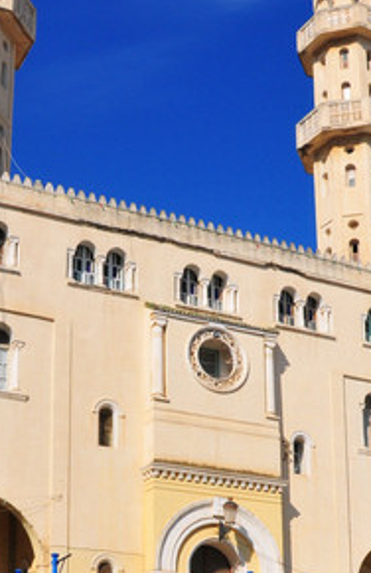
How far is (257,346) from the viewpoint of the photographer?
32.5m

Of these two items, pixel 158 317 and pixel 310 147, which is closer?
pixel 158 317

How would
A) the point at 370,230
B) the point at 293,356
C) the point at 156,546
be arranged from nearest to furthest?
the point at 156,546, the point at 293,356, the point at 370,230

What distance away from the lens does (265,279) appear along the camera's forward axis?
111ft

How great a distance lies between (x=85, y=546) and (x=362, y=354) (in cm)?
1115

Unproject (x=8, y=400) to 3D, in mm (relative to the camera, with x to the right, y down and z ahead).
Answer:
(-4244, 2716, 28466)

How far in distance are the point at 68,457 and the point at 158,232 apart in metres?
7.12

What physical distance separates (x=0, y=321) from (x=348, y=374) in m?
10.8

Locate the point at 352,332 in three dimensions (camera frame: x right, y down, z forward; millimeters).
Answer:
(4884, 1370, 35180)

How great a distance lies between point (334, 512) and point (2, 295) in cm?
1086

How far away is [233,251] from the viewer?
33.7 meters

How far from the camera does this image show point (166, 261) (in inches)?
1274

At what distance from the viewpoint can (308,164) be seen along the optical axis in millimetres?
42842

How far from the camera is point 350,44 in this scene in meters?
42.1

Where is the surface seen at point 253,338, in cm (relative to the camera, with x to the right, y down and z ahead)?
(185, 143, 3251)

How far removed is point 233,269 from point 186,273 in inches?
58.6

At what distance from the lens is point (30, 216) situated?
3058 cm

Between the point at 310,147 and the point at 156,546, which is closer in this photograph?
the point at 156,546

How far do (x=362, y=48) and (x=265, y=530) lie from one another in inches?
740

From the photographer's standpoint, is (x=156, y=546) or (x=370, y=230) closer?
(x=156, y=546)

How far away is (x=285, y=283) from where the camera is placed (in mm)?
34332

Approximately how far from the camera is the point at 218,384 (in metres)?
31.3

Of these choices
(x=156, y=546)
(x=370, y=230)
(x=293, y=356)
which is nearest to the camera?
(x=156, y=546)
